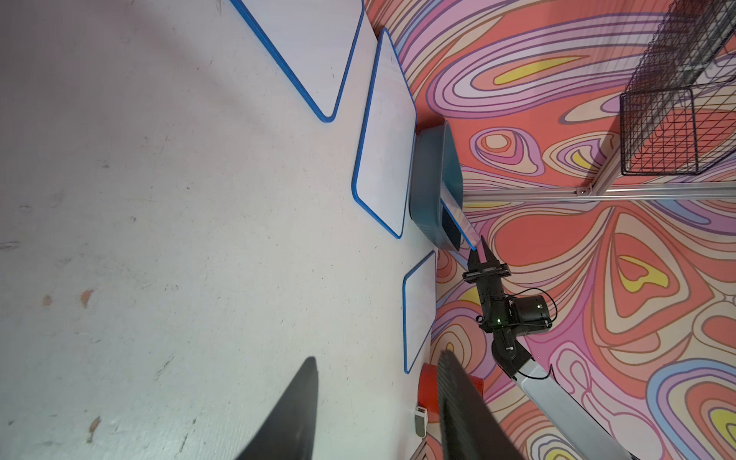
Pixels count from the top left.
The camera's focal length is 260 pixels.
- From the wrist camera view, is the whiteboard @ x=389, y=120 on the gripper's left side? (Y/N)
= N
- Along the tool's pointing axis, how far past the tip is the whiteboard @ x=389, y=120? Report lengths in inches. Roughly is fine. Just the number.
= 17
